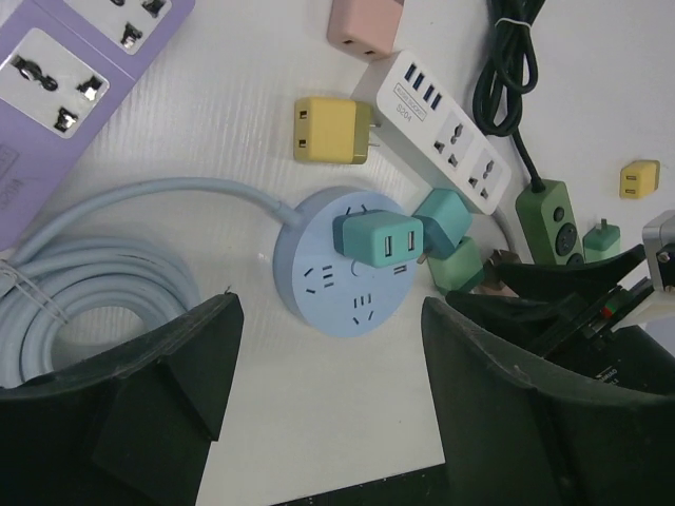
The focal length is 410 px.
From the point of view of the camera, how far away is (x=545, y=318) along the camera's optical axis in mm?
264

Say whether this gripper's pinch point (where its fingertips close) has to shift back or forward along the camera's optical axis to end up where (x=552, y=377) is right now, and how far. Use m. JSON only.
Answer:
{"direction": "back", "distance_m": 0.074}

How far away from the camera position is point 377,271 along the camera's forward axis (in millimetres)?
303

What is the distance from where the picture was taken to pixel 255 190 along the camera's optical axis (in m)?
0.260

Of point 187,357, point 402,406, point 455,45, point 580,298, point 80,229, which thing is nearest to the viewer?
point 187,357

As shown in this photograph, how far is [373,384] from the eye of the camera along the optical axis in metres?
0.369

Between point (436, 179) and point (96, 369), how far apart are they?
0.295 m

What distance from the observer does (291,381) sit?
0.321 meters

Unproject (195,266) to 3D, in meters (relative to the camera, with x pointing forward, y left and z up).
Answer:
(0.261, 0.093, -0.006)

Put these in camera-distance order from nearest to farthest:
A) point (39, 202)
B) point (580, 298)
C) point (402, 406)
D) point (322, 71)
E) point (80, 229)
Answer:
1. point (39, 202)
2. point (80, 229)
3. point (580, 298)
4. point (322, 71)
5. point (402, 406)

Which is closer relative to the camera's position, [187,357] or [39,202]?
[187,357]

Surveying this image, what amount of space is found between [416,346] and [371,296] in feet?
0.359

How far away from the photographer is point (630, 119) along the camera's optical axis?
0.507 meters

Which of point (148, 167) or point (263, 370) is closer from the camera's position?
point (148, 167)

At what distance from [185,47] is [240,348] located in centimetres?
19.3

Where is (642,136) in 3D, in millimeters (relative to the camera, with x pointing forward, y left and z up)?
(534, -394, 158)

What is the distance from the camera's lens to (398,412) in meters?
0.396

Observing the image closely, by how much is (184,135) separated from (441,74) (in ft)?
0.684

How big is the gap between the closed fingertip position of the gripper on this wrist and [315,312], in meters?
0.135

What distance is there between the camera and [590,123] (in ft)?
1.513

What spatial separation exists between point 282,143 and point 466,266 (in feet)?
0.628

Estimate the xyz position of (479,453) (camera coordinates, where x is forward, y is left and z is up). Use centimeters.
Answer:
(8.2, -2.8, -4.0)

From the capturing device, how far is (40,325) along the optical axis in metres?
0.191

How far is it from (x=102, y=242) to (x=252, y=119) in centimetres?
11.4

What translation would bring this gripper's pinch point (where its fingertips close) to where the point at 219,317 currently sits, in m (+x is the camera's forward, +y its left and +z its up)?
(-0.026, 0.032, -0.002)

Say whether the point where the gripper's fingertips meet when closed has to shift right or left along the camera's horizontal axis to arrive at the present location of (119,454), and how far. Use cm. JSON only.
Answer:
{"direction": "left", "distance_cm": 3.4}

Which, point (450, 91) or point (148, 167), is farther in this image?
point (450, 91)
